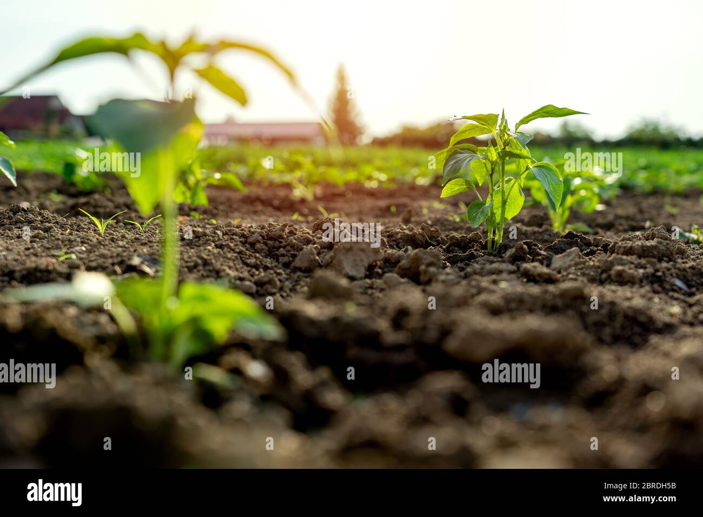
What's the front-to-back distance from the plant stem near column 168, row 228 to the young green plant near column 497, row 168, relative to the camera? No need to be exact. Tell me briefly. Roughly 0.28 meters.
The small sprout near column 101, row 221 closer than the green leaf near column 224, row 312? No.
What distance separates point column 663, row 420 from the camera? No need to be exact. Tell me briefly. 0.51 meters from the camera.
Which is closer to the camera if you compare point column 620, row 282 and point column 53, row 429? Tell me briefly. Point column 53, row 429 sits closer.
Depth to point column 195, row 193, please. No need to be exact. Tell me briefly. It's 1.05 meters away.
